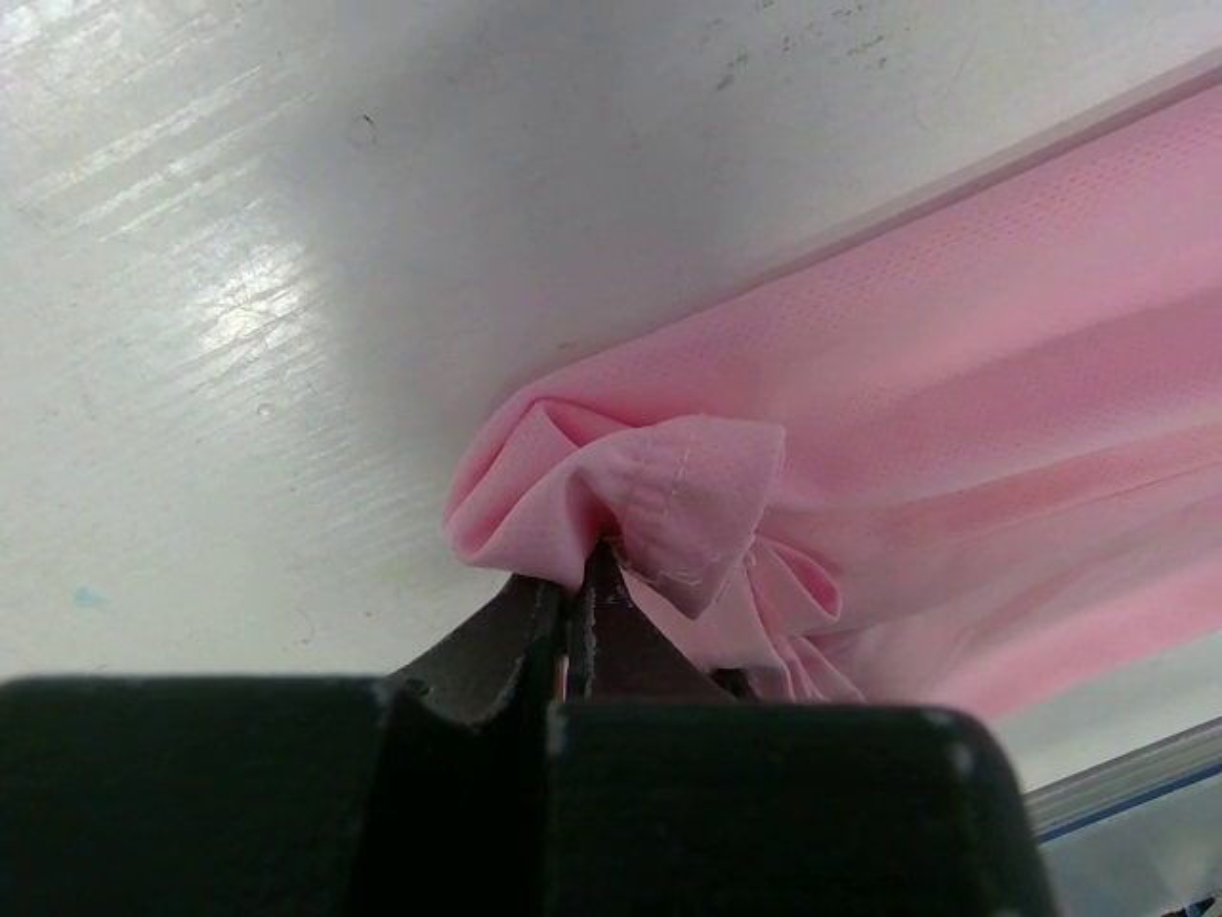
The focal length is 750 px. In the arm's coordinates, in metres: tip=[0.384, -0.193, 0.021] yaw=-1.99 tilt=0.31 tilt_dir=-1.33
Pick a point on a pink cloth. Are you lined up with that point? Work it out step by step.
Pink cloth: pixel (629, 488)
Spot straight below the gripper: (570, 522)
Gap right in the image ~ 0.008 m
Gap up in the image ~ 0.024 m
Image right, in the arm's axes = (cos(yaw), sin(yaw)) = (cos(-1.99), sin(-1.99)) = (-0.407, -0.913)
Image up, in the arm's axes = (-sin(yaw), cos(yaw)) = (0.913, -0.407)
Move = gap right * image right + gap up * image up = 0.008 * (-0.407, -0.913) + 0.024 * (0.913, -0.407) = (0.019, -0.017) m
Goal = tip + move = (0.384, -0.193) + (0.019, -0.017) = (0.403, -0.210) m
Length of the move = sqrt(0.019**2 + (-0.017)**2) = 0.025 m
Lined up (within 0.02 m)? 0.025 >= 0.02, so no
